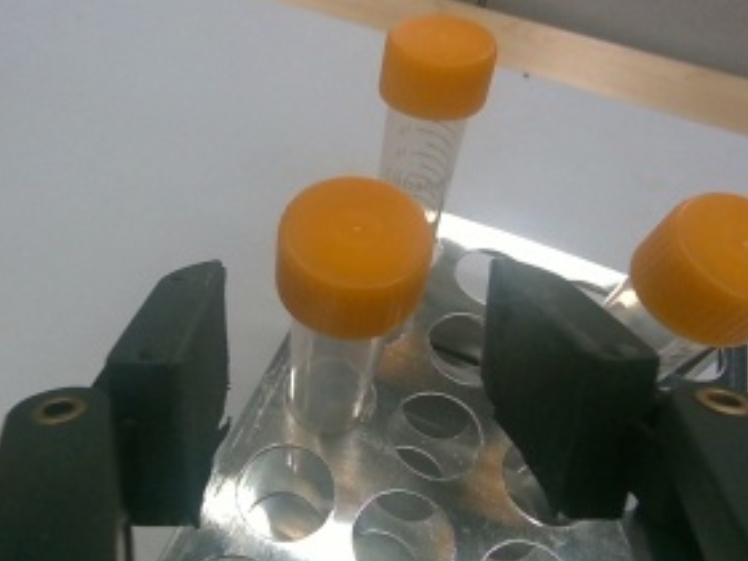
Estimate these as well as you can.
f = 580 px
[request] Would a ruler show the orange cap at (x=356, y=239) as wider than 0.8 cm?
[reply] yes
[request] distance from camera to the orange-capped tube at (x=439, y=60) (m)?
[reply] Along the camera's viewing axis, the orange-capped tube at (x=439, y=60) is 0.102 m out.
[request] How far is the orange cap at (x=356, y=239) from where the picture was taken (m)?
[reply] The orange cap at (x=356, y=239) is at a depth of 0.075 m.
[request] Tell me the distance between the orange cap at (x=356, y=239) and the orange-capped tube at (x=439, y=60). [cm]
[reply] The actual distance between the orange cap at (x=356, y=239) and the orange-capped tube at (x=439, y=60) is close to 4.7 cm.
